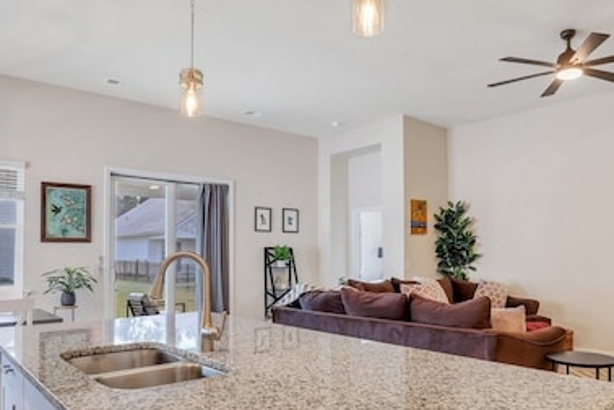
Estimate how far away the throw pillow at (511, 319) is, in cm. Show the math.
Edge pixels: (490, 319), (526, 319)
Real size: about 27.1 cm
Size in pixels = 526 - 490 = 36 px
Focal length: about 480 px
Distance from the camera = focal length * real size / size in pixels = 480 * 27.1 / 36 = 361.3 cm
